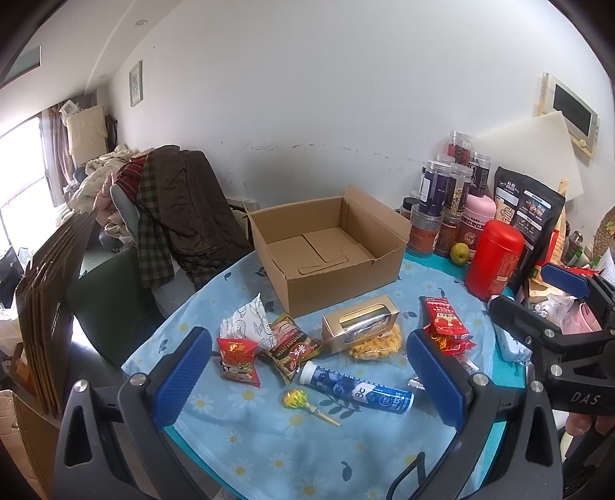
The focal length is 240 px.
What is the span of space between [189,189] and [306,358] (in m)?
0.806

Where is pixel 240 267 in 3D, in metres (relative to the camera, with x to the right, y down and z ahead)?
(-0.136, 0.014, 0.474)

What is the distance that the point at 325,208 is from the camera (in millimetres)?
568

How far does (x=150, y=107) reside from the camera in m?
1.163

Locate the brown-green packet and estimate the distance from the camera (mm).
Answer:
(288, 348), 300 mm

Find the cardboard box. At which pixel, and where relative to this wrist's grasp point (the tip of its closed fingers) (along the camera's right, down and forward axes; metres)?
[326, 246], offset (0.047, -0.068, 0.413)

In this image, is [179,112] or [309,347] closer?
[309,347]

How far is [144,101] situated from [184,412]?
6.644 feet

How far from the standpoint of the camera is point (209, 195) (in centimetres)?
92.1

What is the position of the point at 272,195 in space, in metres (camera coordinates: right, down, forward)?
(-0.147, -0.280, 0.985)

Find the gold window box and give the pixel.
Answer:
[359, 325]

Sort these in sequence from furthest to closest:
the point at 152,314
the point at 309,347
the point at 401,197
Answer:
the point at 152,314 > the point at 401,197 > the point at 309,347

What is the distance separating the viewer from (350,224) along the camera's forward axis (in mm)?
567

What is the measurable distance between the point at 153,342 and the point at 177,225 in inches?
22.89

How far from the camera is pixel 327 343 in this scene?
29.2 centimetres

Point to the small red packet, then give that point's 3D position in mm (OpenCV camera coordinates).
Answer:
(236,355), at (-85, 115, 259)

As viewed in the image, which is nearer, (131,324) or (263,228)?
(263,228)

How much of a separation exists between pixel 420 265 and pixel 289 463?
1.505 feet

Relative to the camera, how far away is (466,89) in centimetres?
39.7

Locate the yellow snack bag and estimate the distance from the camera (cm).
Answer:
(374,346), 30.2 cm

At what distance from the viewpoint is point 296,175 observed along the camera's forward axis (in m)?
0.866

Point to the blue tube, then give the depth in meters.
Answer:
(355,388), 0.252 meters

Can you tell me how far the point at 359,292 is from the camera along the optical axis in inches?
16.29
